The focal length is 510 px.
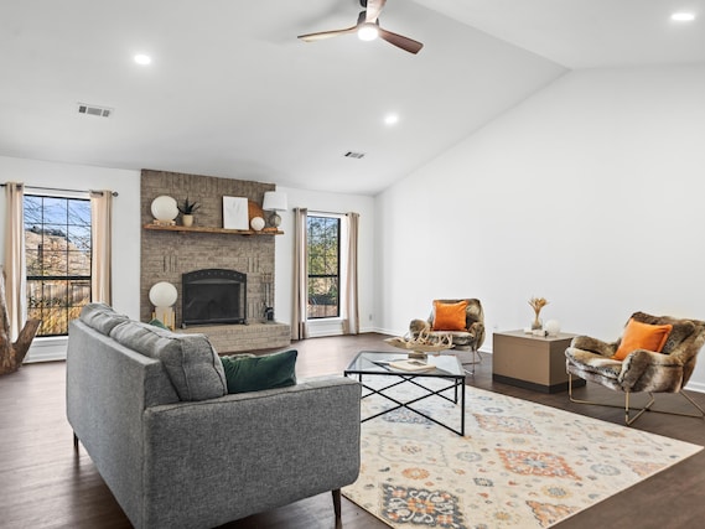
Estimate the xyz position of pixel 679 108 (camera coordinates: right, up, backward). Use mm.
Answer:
(3381, 1614, -5256)

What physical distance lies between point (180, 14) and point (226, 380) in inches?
133

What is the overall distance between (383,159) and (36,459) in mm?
5951

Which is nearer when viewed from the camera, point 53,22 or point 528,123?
point 53,22

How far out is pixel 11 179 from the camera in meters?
6.31

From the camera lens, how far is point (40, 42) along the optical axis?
4.37m

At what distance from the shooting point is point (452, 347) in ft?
18.1

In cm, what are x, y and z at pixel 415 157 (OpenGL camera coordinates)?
(99, 168, -804)

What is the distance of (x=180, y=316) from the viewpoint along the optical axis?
7318mm

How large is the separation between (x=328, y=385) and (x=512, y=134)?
18.5 ft

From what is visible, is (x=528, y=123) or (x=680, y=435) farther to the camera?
(x=528, y=123)

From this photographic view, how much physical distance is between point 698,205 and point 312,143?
14.9 feet

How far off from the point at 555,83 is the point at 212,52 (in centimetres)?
417

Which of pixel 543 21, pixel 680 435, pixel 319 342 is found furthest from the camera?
pixel 319 342

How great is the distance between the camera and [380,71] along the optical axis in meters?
5.56

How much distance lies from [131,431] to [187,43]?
3741 mm

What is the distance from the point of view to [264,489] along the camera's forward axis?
7.16 ft

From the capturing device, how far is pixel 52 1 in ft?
13.0

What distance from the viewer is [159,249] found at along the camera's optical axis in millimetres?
7183

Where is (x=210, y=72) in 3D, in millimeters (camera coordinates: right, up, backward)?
(-1419, 1914, -5106)

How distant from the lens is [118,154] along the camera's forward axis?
21.4 ft

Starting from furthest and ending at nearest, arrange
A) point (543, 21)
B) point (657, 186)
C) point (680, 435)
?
point (657, 186) > point (543, 21) > point (680, 435)
